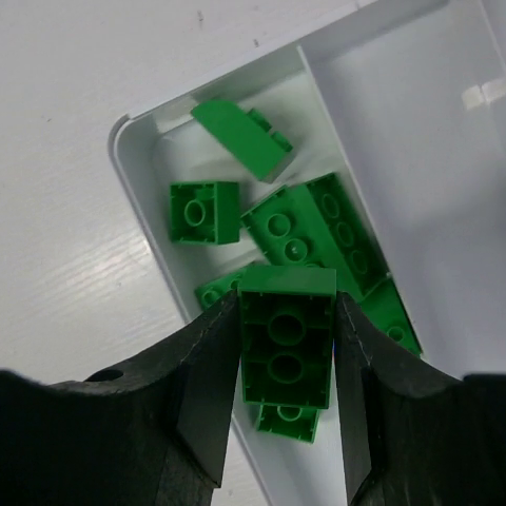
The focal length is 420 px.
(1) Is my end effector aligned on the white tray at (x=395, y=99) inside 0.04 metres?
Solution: No.
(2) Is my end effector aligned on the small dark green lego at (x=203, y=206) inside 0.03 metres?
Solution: No.
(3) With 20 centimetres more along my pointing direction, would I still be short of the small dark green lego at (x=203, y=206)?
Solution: No.
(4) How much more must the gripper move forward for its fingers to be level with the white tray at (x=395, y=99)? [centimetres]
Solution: Estimated 12.0 centimetres.
